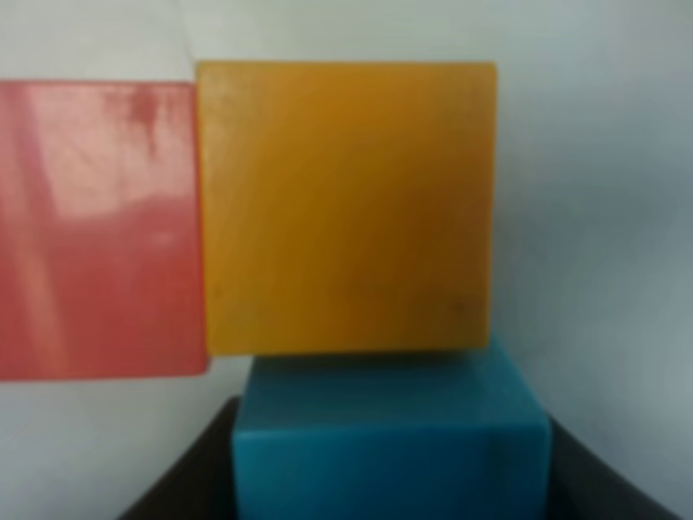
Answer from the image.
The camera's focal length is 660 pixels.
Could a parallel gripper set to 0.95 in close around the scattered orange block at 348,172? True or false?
false

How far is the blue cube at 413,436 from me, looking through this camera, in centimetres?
8.9 cm

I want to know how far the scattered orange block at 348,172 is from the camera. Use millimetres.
88 mm

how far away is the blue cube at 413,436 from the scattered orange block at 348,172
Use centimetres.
3.6 cm

